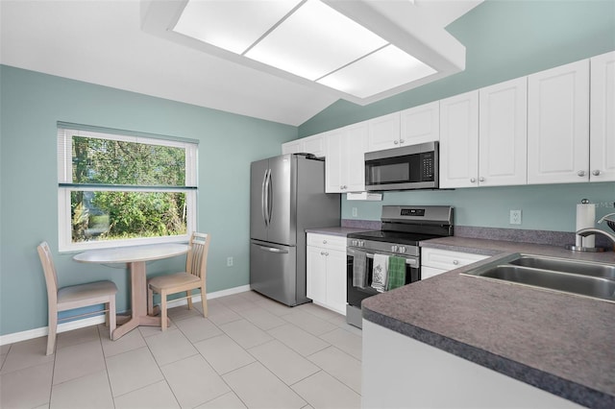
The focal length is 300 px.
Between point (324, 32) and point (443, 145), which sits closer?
point (324, 32)

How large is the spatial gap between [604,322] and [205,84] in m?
3.65

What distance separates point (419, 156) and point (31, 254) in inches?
146

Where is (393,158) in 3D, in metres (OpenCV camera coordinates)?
(0.87, -0.46, 3.00)

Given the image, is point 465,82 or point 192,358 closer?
point 192,358

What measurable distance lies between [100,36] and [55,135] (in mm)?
1051

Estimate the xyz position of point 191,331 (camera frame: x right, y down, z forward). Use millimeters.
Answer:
(-1120, 1232, 2879)

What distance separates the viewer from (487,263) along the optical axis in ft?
4.80

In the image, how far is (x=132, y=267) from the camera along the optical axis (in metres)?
2.88

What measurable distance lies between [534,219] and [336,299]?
6.44 ft

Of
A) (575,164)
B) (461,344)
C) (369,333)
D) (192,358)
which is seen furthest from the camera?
(192,358)

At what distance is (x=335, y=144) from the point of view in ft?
11.9

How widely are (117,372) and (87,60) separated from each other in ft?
8.82

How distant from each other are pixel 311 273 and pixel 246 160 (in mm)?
1794

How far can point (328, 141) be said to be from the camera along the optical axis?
3.71 m

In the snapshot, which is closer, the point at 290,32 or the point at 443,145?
the point at 290,32

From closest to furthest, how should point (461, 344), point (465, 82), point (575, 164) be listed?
1. point (461, 344)
2. point (575, 164)
3. point (465, 82)

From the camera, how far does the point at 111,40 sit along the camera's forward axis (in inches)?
102

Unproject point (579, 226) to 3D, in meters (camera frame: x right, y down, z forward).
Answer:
(1.91, 0.15, 2.09)

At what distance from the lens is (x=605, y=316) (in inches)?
31.2

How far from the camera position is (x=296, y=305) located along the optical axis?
3.57 metres

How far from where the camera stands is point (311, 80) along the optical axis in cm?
182

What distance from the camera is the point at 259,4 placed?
3.81 ft
